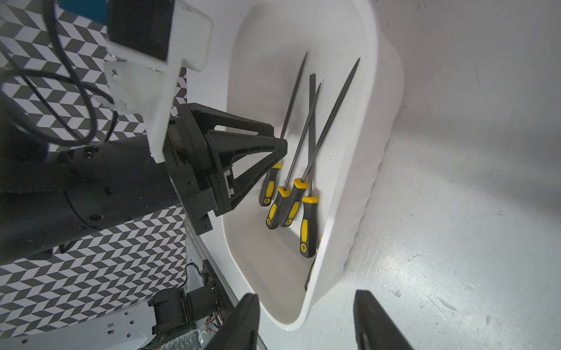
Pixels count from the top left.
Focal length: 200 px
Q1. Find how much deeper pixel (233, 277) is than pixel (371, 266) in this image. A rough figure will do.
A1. Pixel (233, 277) is farther by 24 cm.

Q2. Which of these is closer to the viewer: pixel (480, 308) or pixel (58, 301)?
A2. That would be pixel (480, 308).

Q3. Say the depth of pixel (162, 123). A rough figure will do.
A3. I'd estimate 13 cm.

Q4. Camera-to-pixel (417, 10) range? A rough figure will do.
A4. Looks like 14 cm.

